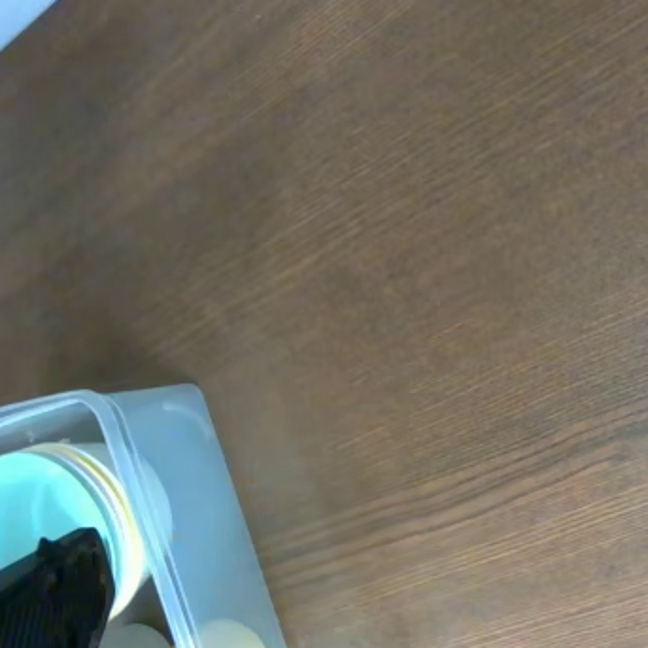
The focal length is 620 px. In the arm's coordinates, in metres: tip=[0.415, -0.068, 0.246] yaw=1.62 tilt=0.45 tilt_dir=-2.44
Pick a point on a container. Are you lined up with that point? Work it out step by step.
Container: at (152, 426)
Going straight down, the gripper lands at: (537, 370)
Error right in the picture ≈ -0.202 m
Error up in the picture ≈ -0.032 m
Picture right, in the arm's axes = (cos(yaw), sin(yaw)) = (cos(1.62), sin(1.62)) = (-0.049, 0.999)
Picture up, in the arm's axes = (-sin(yaw), cos(yaw)) = (-0.999, -0.049)
Move = error right * picture right + error up * picture up = -0.202 * (-0.049, 0.999) + (-0.032) * (-0.999, -0.049) = (0.042, -0.200) m
Target = tip + move = (0.415, -0.068) + (0.042, -0.200) = (0.457, -0.268) m
Length of the move = sqrt(0.042^2 + (-0.200)^2) = 0.204 m
Lined up (within 0.02 m)? 0.204 >= 0.02, so no
